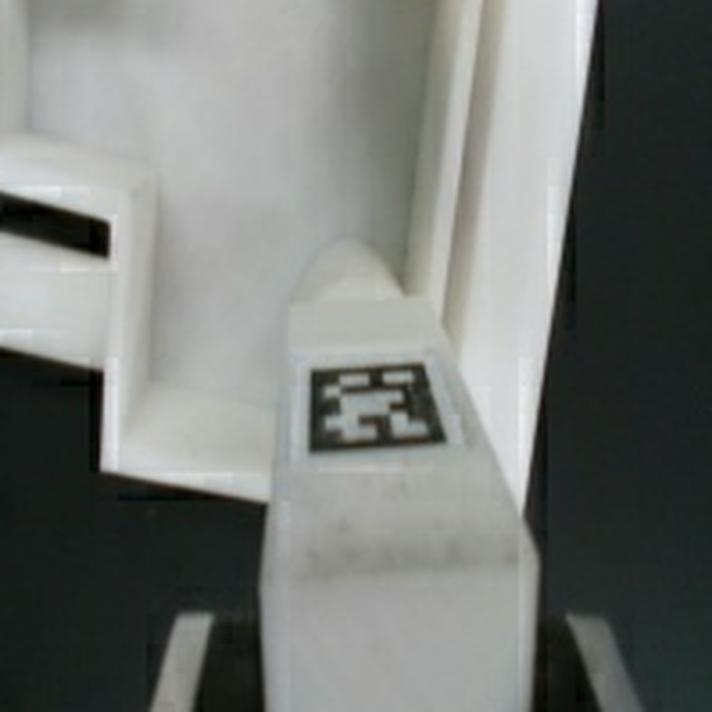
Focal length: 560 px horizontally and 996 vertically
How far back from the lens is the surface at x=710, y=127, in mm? 162 mm.
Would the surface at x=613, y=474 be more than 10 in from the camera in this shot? No.
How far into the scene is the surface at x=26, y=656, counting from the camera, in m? 0.158 m.
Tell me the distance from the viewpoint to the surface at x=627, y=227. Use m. 0.164 m.
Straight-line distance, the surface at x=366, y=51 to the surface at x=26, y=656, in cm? 13.2 cm.
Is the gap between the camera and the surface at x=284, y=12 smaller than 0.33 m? Yes.
